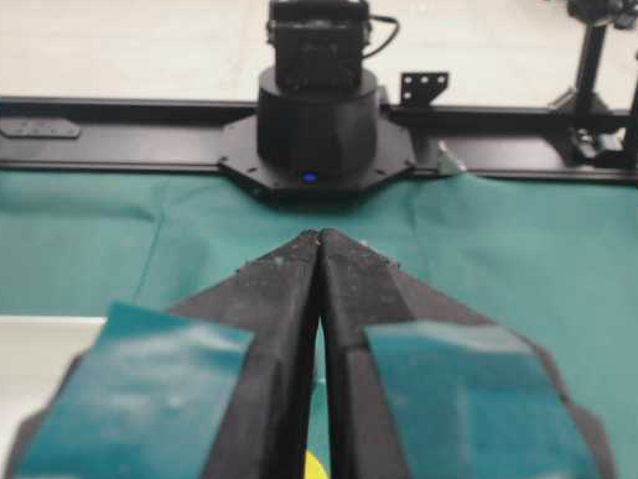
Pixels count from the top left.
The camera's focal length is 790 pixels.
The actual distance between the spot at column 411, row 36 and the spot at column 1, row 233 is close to 2.87 meters.
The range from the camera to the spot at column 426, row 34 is 3.40 meters.
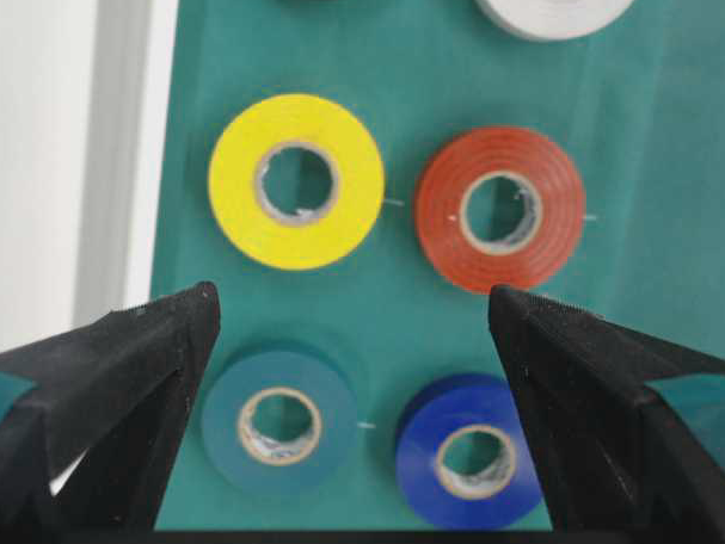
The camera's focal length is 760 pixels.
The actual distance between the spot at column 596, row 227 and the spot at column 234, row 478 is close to 0.21 meters.
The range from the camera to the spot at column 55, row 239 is 0.35 meters.
